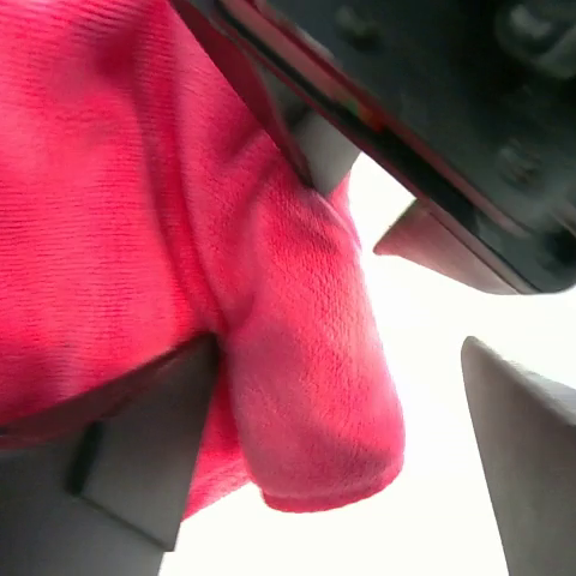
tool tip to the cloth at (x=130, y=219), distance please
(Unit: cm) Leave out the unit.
7.1
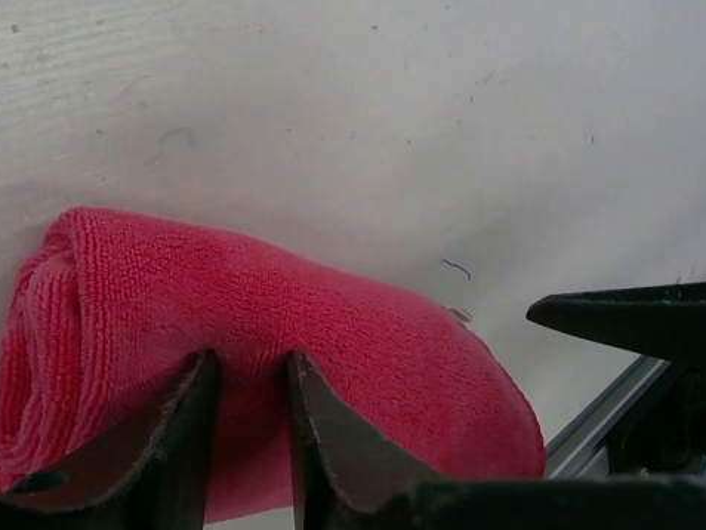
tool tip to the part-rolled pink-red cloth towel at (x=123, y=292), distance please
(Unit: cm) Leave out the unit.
3.8
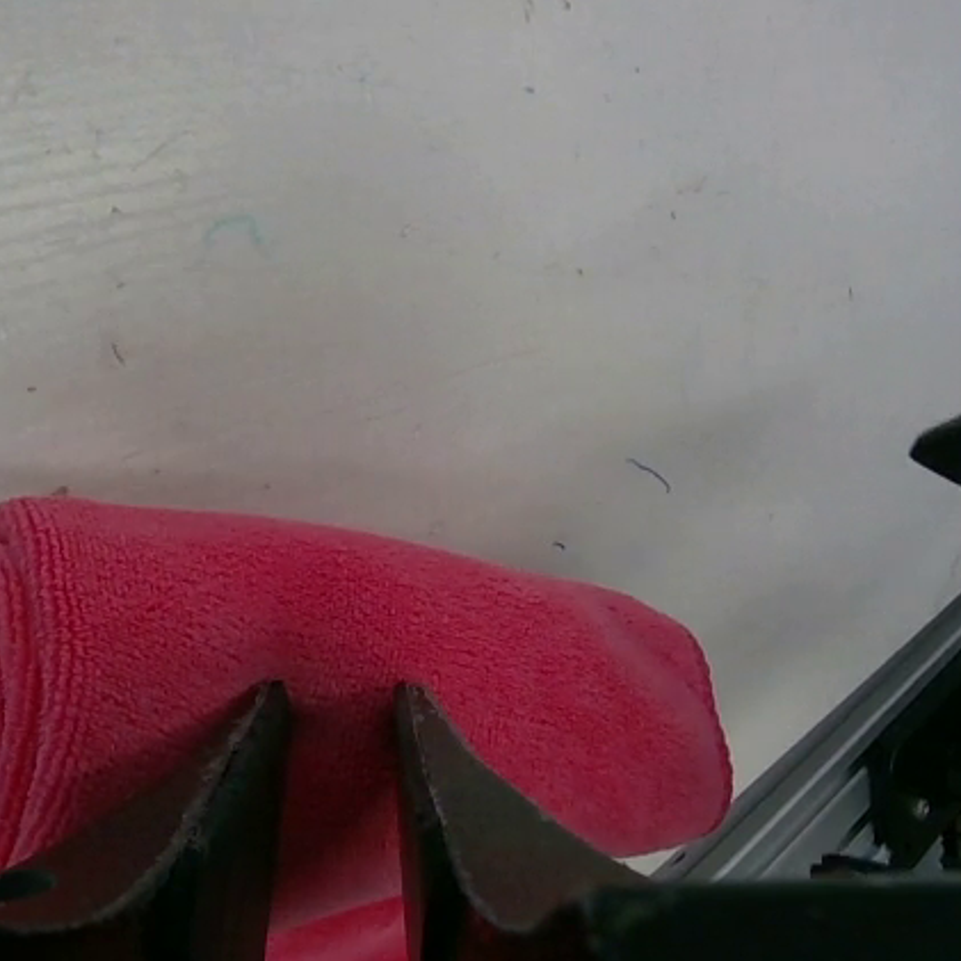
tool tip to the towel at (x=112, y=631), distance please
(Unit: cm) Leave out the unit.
4.0
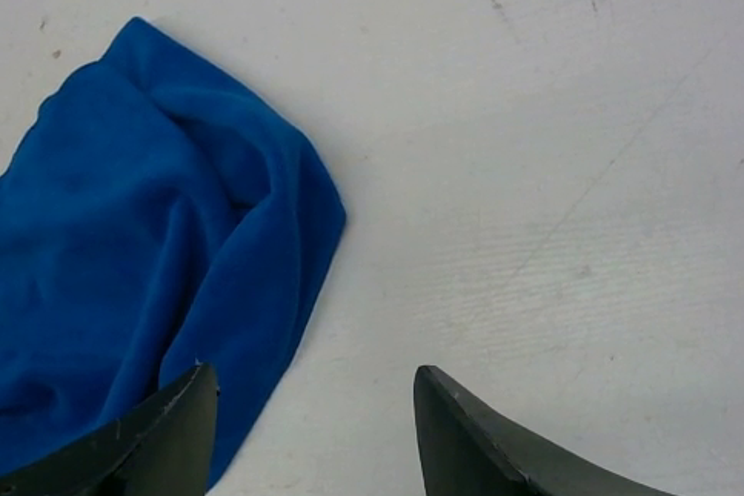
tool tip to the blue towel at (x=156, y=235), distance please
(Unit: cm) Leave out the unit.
18.7
